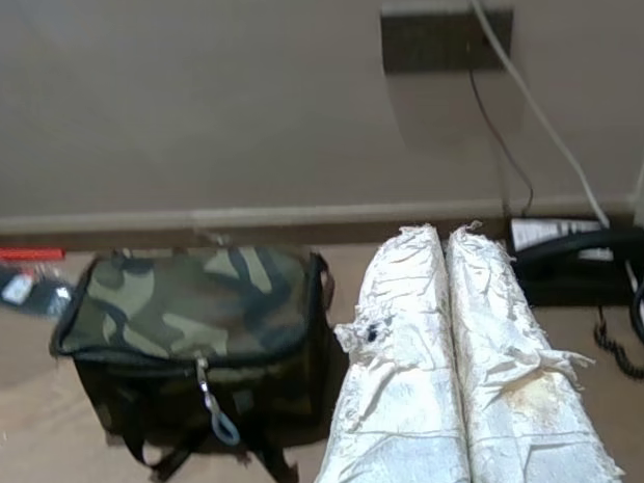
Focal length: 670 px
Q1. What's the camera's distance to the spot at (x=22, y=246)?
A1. About 1.223 metres from the camera.

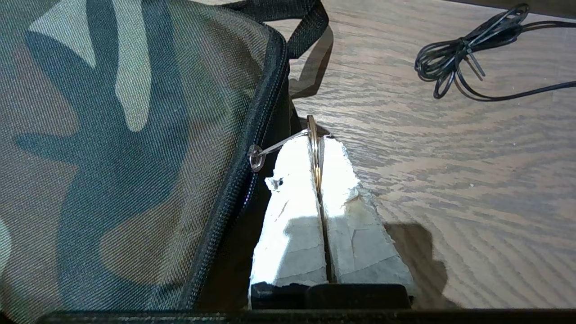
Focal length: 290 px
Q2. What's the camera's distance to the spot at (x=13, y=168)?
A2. About 0.157 metres from the camera.

